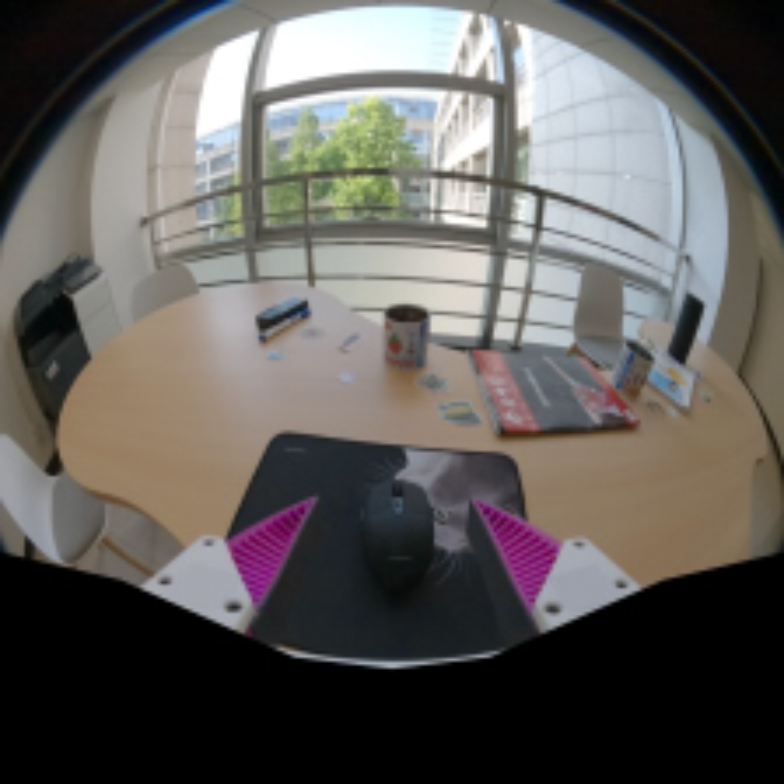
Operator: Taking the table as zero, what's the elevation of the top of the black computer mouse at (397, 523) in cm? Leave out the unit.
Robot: 4.2
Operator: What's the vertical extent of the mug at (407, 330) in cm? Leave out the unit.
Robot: 8.5
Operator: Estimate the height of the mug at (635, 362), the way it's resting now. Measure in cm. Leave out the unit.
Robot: 8.7
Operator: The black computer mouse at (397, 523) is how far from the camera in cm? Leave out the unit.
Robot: 24.3
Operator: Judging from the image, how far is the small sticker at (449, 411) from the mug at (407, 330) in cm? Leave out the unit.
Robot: 13.6
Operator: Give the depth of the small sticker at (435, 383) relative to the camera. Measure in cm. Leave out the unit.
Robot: 47.2
